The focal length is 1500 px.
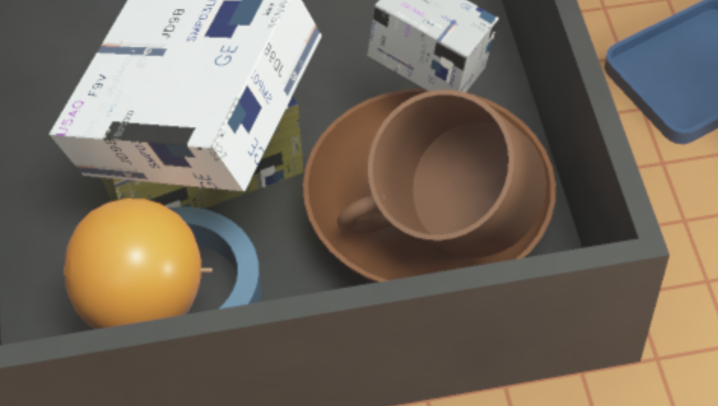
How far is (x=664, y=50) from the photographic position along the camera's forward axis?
1068mm

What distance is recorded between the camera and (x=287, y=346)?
0.828 m

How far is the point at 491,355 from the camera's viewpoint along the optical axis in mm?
880

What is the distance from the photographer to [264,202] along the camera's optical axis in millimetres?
996

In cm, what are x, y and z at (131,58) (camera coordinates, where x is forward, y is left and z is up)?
(91.1, 13.7, 8.7)

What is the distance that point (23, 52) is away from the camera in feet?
3.530

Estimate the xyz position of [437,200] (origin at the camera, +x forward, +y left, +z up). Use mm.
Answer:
(969, -51, 1)

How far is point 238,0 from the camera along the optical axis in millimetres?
906

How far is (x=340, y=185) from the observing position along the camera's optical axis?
98.3cm

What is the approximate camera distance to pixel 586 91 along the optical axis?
0.896m

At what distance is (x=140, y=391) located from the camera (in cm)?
83.8

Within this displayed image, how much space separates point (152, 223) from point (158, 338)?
8.7 centimetres

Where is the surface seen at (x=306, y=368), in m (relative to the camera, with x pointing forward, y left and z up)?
(0.852, 0.030, -0.094)
